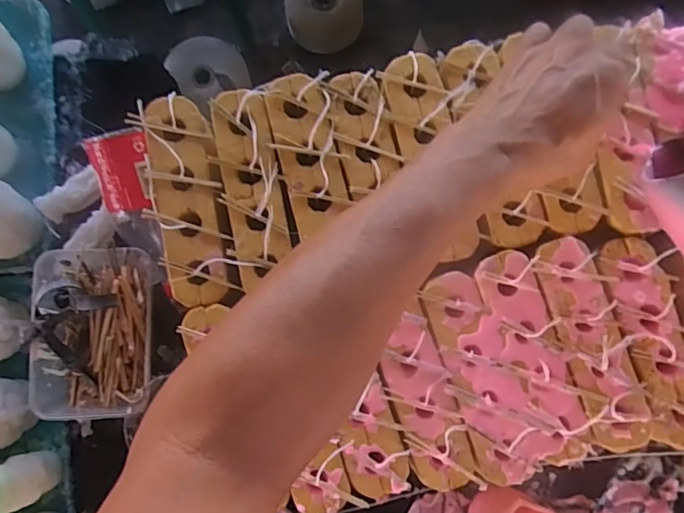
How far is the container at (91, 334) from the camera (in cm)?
55.4
